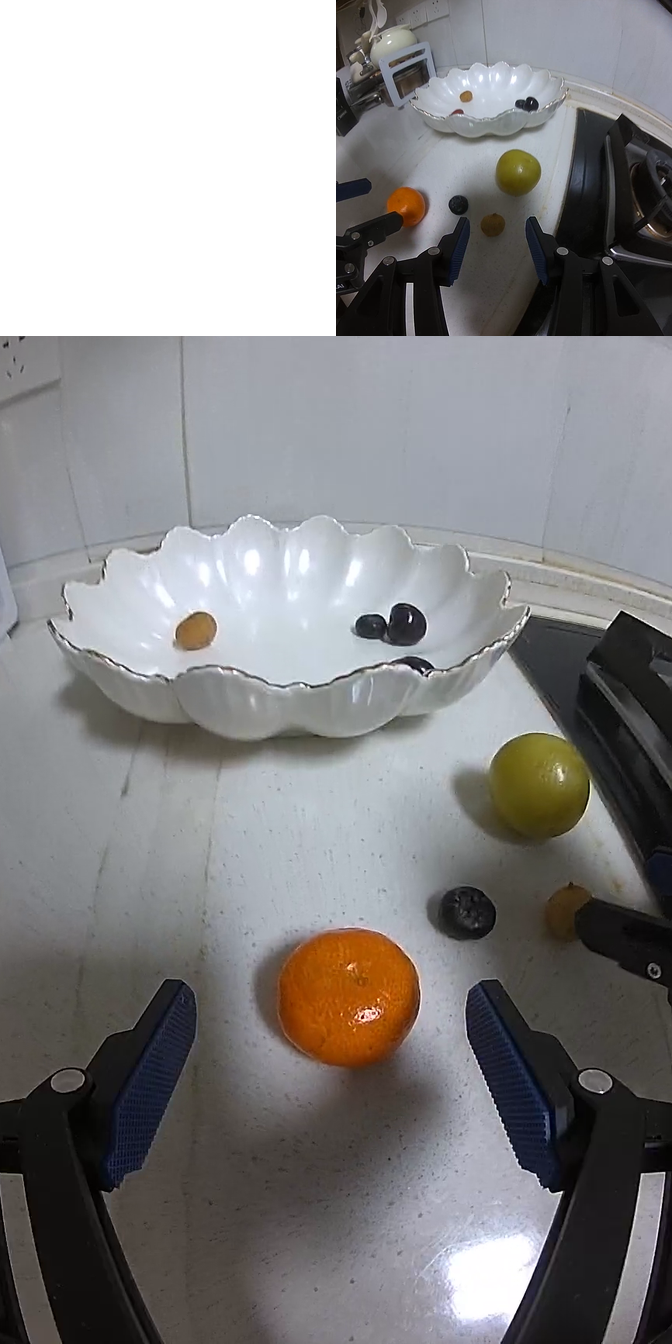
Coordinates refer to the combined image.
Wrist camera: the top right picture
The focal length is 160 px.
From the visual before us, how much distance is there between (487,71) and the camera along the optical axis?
0.35 m

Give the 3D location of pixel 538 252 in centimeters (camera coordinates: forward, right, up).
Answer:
(8.1, 2.0, -4.8)

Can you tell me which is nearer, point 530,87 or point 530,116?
point 530,116

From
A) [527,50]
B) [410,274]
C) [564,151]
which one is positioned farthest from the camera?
[527,50]

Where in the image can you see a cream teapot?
(393, 41)

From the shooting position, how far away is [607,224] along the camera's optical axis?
0.14 meters

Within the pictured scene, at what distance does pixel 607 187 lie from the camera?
6.82 inches

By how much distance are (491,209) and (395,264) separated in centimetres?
12.0

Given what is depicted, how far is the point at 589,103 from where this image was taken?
33.3cm

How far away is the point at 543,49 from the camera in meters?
0.30

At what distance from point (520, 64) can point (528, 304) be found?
1.523ft

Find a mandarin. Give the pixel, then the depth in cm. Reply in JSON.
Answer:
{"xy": [406, 206], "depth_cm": 13.6}

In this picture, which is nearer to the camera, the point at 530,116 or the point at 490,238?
the point at 490,238

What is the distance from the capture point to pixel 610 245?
0.389 ft

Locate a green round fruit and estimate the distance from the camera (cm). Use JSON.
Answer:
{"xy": [518, 172], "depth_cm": 15.1}

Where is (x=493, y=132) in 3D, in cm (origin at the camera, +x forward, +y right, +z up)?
(20.7, -1.3, 4.7)

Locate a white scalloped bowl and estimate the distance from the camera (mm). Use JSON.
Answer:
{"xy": [485, 127], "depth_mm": 190}

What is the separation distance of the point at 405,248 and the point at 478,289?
9.2 centimetres

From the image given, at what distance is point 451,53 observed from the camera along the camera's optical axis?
38.1cm

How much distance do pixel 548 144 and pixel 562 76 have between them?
0.756 feet

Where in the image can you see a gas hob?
(650, 194)

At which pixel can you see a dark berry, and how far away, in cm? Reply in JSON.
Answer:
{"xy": [458, 204], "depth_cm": 15.9}

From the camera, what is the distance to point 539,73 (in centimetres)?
30.9
